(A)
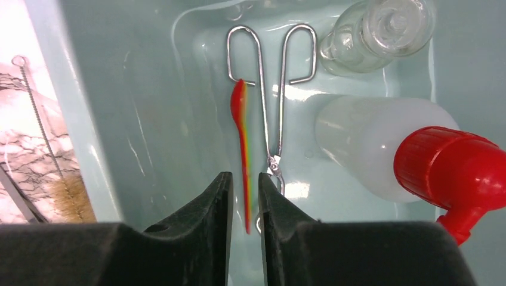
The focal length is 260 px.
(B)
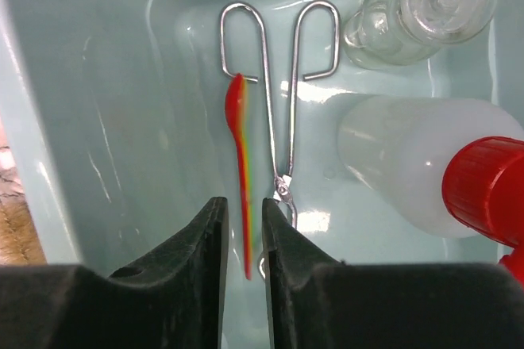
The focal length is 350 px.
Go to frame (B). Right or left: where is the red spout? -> right
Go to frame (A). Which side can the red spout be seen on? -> right
